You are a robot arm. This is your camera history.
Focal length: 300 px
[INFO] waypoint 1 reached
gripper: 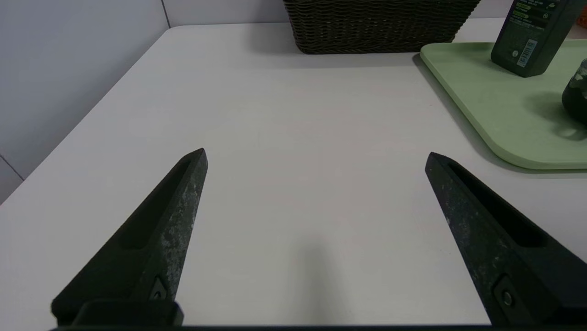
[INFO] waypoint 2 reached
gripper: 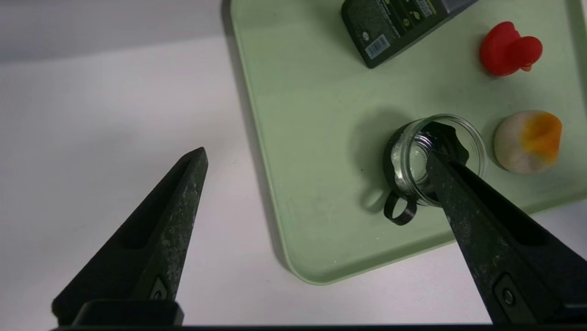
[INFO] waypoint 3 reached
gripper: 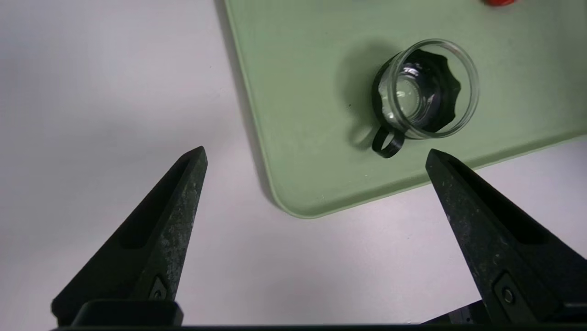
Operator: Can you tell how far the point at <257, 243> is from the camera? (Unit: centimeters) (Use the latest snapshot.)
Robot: 25.7
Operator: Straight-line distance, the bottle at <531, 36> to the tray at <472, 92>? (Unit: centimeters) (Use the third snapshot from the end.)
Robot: 10.3
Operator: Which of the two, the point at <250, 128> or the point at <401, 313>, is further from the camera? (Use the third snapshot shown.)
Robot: point at <401, 313>
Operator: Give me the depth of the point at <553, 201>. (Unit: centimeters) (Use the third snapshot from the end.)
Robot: 22.5
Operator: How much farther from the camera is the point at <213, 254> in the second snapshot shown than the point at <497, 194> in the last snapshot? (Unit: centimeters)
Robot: 15.0
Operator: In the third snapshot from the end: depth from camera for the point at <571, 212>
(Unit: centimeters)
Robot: 21.8
